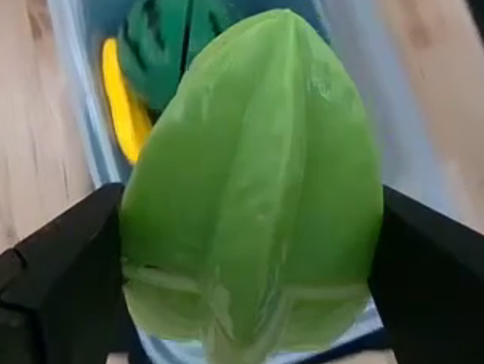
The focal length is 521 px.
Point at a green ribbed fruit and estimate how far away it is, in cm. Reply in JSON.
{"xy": [253, 188], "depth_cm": 8.6}
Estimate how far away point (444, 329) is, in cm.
7.5
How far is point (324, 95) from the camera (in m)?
0.09
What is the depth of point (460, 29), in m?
0.33
